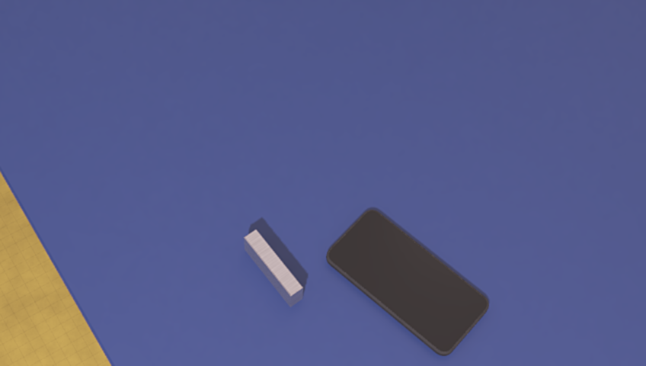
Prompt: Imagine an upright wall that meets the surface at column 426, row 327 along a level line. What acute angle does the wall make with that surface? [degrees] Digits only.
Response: 90

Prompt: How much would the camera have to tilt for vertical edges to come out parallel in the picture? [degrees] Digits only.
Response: 62

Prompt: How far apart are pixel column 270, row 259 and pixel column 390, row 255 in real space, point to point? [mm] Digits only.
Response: 113

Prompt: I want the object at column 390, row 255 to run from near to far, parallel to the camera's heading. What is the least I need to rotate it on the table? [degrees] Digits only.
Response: 53

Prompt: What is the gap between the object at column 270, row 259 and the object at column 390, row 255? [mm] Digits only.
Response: 40

